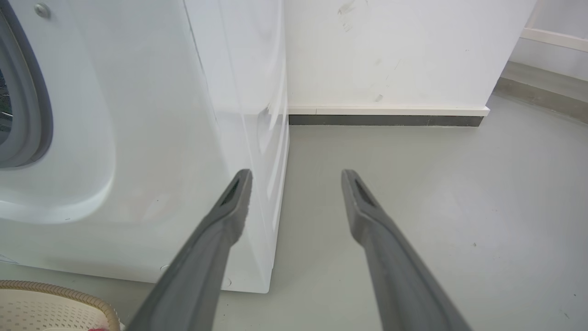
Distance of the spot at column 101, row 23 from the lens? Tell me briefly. Roughly 0.119m.
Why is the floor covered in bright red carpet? It isn't; the floor is smooth and grey.
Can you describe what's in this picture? Two dark gripper fingers point across a plain grey floor, with a white front-loading machine and part of a woven basket on the left and a white wall behind.
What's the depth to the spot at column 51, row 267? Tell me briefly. I'd say 0.421m.
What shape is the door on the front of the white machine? Round
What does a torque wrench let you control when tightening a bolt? How much twisting force is applied
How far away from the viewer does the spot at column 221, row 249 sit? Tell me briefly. I'd estimate 0.073m.
